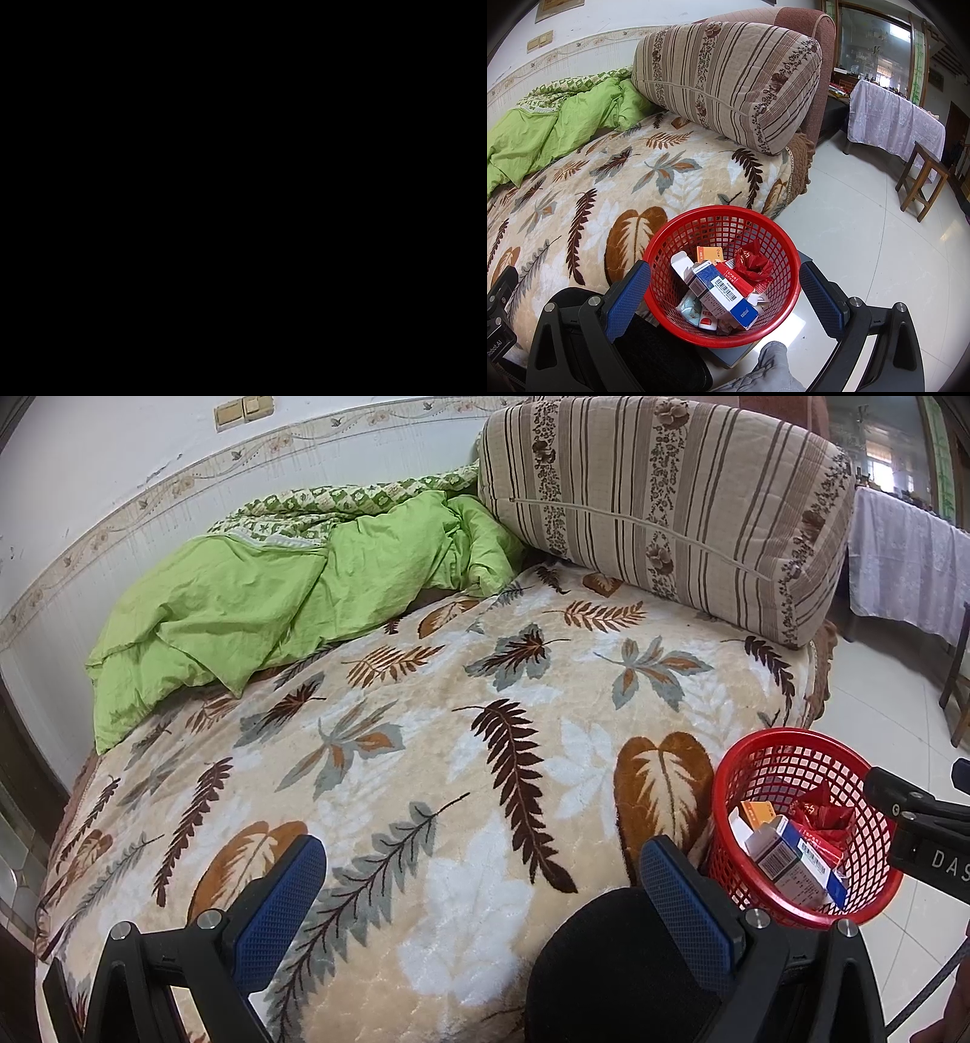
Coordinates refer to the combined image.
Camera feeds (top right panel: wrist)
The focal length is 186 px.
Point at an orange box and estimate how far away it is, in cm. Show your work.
Position in the image: (710, 254)
Opposite edges: (696, 255), (723, 256)
Span in the image = √((723 - 696)² + (256 - 255)²) = 27 px
True span ≈ 4.6 cm
Distance from the camera = focal length × true span / span in the image = 186 × 4.6 / 27 = 31.7 cm
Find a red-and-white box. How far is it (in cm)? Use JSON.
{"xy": [734, 278], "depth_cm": 25.3}
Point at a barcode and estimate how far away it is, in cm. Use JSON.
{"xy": [728, 296], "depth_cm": 23.2}
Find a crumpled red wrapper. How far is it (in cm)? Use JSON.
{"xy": [752, 262], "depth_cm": 28.0}
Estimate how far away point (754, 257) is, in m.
0.29
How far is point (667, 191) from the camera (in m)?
0.34
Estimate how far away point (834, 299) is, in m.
0.07
